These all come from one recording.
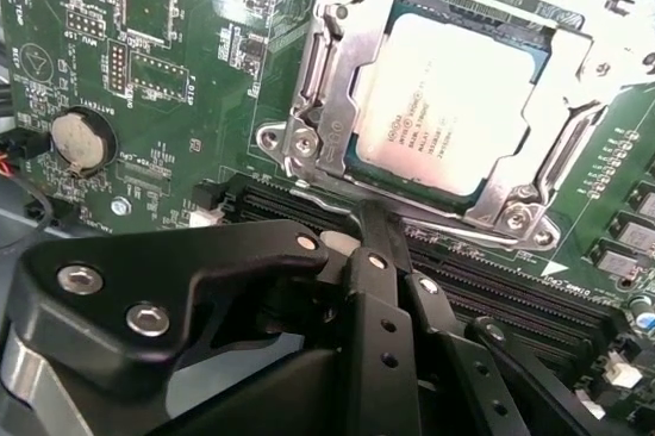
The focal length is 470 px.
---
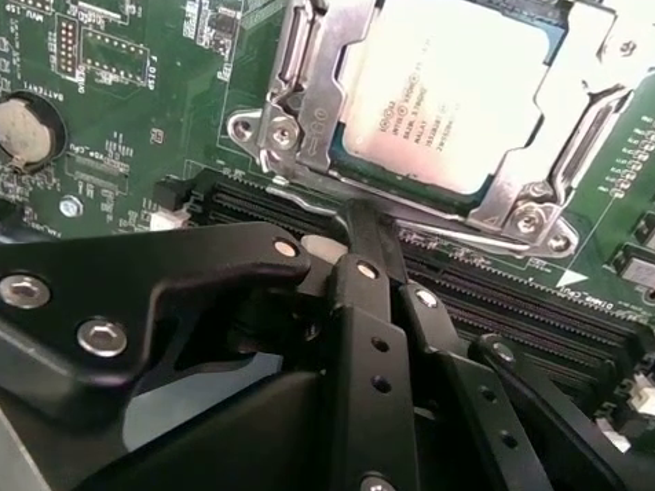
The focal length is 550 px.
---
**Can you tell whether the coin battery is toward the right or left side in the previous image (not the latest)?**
left

